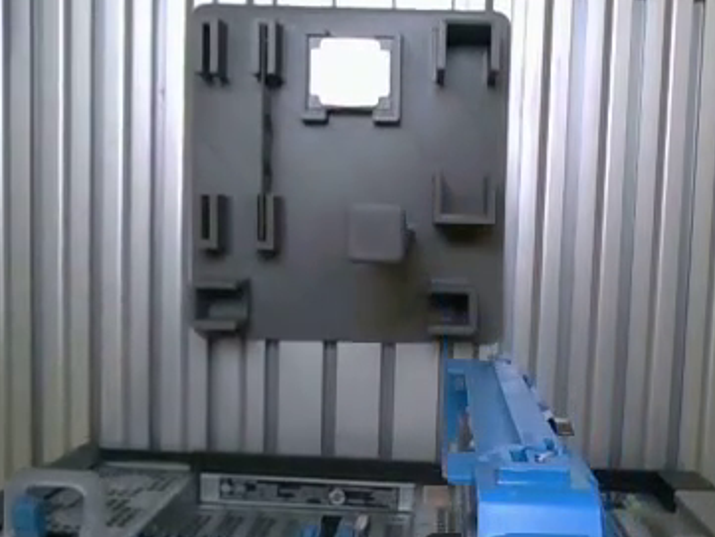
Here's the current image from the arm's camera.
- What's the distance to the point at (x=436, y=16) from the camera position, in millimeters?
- 512 mm
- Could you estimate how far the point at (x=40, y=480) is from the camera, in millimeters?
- 400 mm
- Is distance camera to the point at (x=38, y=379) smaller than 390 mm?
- No
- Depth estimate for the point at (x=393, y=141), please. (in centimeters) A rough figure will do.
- 52 cm
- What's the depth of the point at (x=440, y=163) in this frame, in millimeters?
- 512 mm
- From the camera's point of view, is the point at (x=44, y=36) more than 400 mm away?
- Yes
